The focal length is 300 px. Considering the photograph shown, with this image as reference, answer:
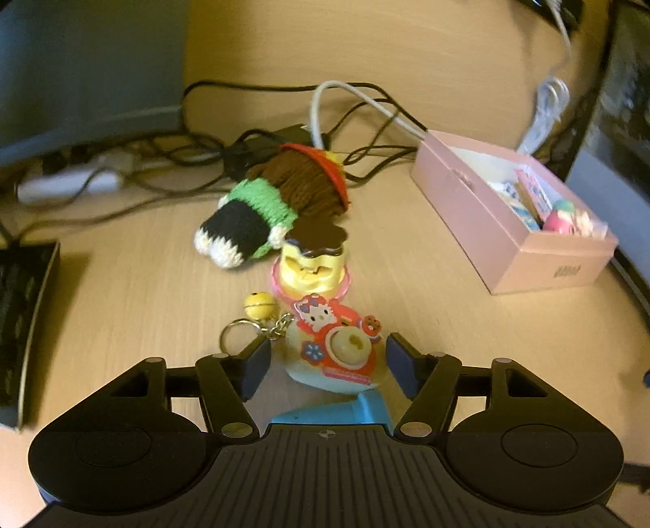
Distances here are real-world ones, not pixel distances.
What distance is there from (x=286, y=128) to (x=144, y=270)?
22.5cm

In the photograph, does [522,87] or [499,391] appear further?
[522,87]

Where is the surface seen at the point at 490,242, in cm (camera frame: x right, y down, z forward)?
(13.9, -2.5, 23.2)

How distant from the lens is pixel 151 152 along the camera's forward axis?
29.4 centimetres

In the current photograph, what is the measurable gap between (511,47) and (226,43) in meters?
0.379

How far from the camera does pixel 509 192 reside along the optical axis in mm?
373

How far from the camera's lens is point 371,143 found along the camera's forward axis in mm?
365

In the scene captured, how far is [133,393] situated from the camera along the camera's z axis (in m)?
0.073

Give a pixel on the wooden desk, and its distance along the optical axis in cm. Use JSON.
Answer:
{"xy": [122, 300], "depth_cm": 18.1}

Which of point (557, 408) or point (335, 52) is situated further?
point (335, 52)

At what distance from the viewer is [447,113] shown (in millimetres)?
358

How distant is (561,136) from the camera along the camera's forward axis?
0.374m

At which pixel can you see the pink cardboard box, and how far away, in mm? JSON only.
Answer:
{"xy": [500, 231], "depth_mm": 219}

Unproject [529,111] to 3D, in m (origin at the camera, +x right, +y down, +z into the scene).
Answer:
(0.328, -0.260, 0.361)

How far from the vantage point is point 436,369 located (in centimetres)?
9.0

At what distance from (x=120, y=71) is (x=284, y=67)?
0.635ft

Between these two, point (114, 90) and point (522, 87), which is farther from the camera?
point (522, 87)

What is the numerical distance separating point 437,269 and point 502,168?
236 millimetres

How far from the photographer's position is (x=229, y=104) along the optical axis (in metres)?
0.300
